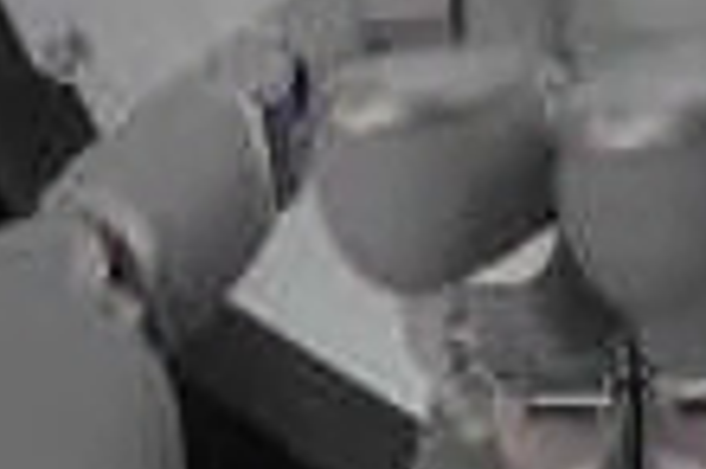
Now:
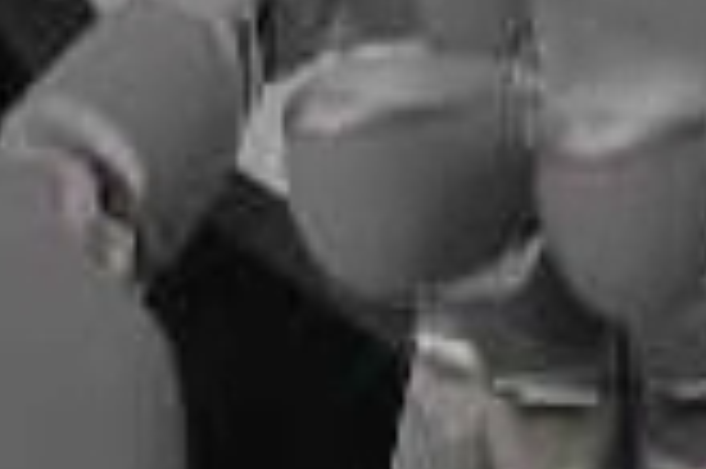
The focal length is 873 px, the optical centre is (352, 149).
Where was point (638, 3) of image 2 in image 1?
out of view
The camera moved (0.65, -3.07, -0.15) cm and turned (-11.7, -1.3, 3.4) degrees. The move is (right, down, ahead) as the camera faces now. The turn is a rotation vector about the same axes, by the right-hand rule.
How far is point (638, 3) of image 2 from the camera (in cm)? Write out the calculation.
Match in image 1: out of view, so can't triangulate
Depth by eye ≈ 12.5 cm
